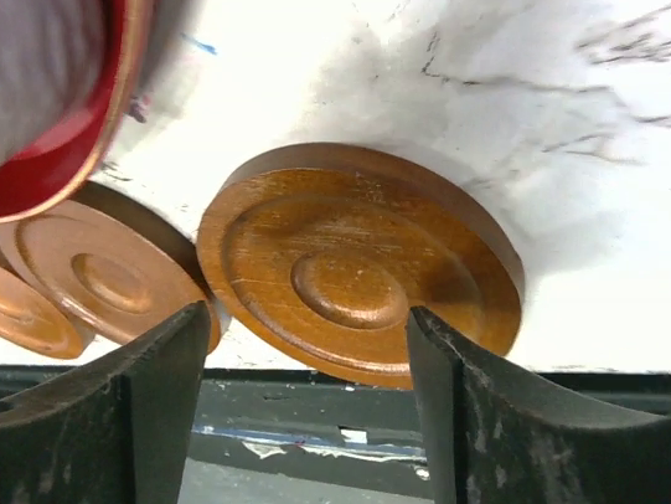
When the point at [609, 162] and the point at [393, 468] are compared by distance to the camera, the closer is the point at [609, 162].
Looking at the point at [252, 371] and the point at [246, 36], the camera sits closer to the point at [246, 36].
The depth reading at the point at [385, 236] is 139 millimeters.
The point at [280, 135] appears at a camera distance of 136 millimeters.
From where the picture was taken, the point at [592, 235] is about 129 millimeters away.
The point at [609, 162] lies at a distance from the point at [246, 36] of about 91 millimeters.
